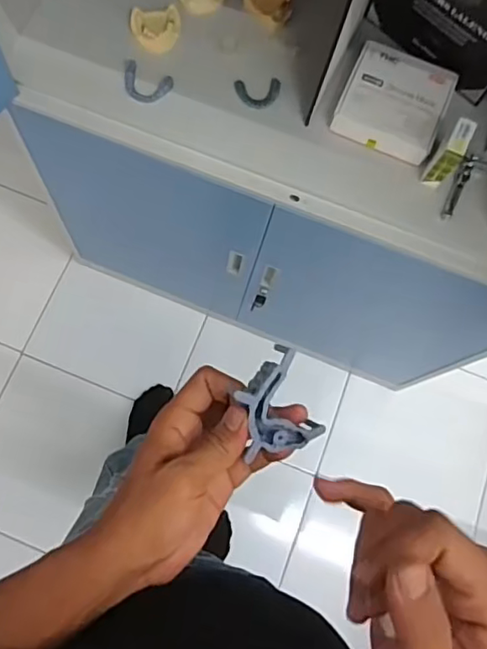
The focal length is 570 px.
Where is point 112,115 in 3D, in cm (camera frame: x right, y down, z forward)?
(-19.2, -30.6, 81.2)

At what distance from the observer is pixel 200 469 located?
0.37 metres

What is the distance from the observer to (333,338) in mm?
1496

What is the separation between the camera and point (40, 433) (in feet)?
4.74

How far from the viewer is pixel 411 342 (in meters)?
1.40

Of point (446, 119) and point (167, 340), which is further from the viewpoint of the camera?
point (167, 340)

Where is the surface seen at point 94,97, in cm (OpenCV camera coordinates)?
(-21.5, -32.8, 80.0)

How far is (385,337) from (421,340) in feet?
0.29

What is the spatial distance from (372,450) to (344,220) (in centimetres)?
101.4

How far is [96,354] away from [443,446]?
0.94 m

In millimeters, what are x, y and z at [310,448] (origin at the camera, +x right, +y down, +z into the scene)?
(159, 297, 1416)

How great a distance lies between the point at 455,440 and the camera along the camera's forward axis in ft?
5.04

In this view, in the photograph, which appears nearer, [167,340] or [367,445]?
[167,340]

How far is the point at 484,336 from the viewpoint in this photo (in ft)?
4.19

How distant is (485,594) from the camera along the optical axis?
28.8cm

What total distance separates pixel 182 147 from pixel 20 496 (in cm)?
100.6

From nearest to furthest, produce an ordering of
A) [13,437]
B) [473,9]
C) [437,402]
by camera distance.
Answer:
[473,9] → [13,437] → [437,402]

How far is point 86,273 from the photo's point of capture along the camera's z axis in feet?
4.76

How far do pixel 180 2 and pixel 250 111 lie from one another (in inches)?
7.94

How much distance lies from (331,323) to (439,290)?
0.28m

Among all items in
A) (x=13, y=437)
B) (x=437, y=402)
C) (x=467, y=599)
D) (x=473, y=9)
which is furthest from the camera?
(x=437, y=402)

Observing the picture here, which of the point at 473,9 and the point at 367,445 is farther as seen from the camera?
the point at 367,445

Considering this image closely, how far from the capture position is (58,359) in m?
1.45
